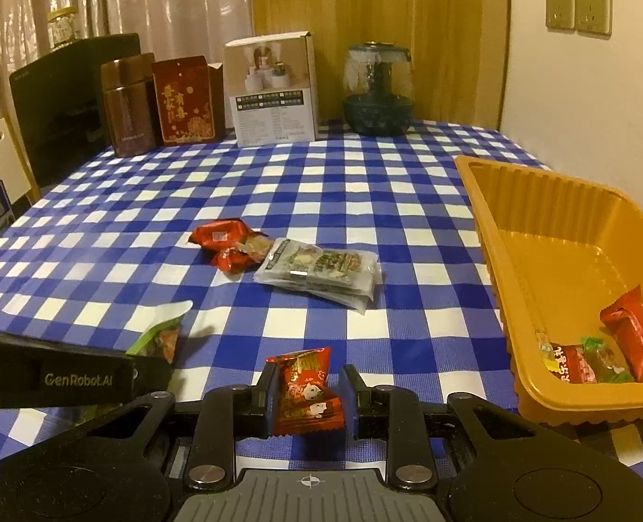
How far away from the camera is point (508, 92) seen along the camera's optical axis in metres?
0.601

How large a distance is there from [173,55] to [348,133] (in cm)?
118.4

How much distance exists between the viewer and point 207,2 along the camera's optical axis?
3.806ft

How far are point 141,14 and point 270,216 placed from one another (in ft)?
5.028

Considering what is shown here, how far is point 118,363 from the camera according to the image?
0.112 m

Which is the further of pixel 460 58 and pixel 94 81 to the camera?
pixel 94 81

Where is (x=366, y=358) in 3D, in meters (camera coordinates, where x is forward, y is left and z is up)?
(0.207, -0.028, -0.058)

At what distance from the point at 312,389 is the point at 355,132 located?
0.552 metres

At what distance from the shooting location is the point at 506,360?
198mm

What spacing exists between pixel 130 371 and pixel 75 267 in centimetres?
25.4

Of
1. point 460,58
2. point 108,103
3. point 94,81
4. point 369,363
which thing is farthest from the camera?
point 94,81

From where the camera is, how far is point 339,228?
0.336 metres

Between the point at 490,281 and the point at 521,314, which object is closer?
the point at 521,314

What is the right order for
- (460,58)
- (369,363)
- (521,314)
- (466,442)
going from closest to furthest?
(466,442), (521,314), (369,363), (460,58)

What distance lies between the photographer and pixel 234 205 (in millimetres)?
387

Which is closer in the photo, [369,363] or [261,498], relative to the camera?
[261,498]

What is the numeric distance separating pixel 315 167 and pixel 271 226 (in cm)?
16.3

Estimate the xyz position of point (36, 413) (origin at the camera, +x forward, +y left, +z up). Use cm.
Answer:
(16.1, 19.0, -9.8)

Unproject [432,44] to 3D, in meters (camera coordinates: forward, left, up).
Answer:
(0.575, -0.220, 0.427)

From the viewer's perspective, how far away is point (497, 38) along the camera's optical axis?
0.550 meters

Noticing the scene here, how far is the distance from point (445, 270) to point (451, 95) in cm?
52.8

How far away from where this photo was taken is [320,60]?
59.9 centimetres

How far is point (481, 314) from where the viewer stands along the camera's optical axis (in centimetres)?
23.3
